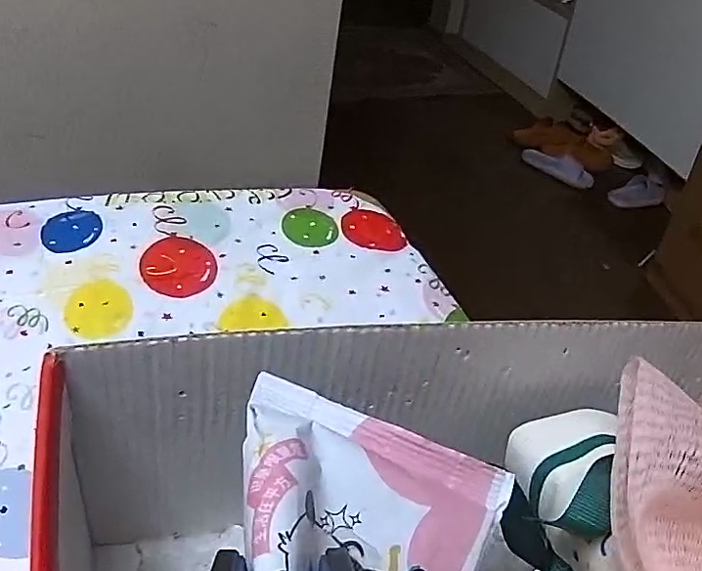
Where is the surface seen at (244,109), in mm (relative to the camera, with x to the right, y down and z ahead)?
(-175, -303, 1221)

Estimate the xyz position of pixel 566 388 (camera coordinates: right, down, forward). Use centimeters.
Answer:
(8.1, 3.7, 26.3)

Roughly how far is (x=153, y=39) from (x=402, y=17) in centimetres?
209.4

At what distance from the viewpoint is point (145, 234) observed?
42.2 cm

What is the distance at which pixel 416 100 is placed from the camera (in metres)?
2.480

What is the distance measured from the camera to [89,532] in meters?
0.247

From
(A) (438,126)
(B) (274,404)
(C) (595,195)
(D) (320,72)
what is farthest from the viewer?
(A) (438,126)

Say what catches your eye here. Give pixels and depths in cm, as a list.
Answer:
- thin printed packet (366, 486): 17.8 cm

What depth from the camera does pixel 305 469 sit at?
0.168 m

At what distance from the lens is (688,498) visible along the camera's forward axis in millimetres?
175

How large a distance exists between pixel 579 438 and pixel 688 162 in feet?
6.555

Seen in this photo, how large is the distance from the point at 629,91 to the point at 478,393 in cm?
215.0

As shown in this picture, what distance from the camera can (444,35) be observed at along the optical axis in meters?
2.950

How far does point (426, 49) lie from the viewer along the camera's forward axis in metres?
2.858

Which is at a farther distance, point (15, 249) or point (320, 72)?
point (320, 72)

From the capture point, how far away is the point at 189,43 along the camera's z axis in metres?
1.106

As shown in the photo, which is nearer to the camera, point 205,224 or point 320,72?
point 205,224

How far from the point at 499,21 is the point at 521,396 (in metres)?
2.694
